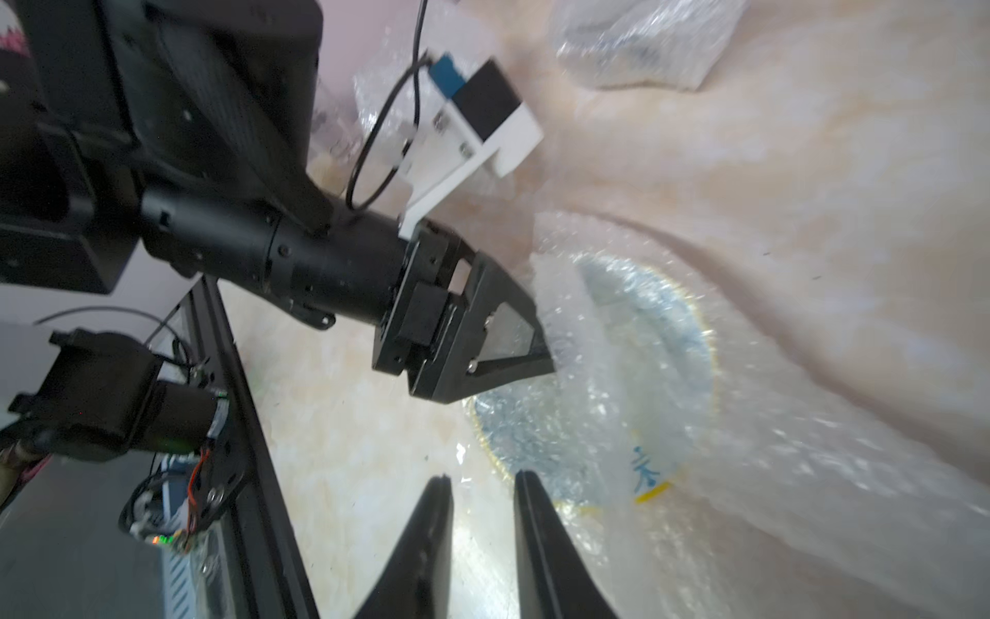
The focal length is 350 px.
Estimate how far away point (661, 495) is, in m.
0.183
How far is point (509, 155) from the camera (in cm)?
17.4
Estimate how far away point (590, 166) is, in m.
0.307
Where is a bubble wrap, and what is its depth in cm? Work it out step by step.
Position in the image: (620, 42)
Edge pixels: (551, 45), (726, 45)
Span in pixels = 726 − 551 = 175 px
Physical span ≈ 13.3 cm
Distance = focal length × physical span / span in pixels = 350 × 13.3 / 175 = 26.6 cm
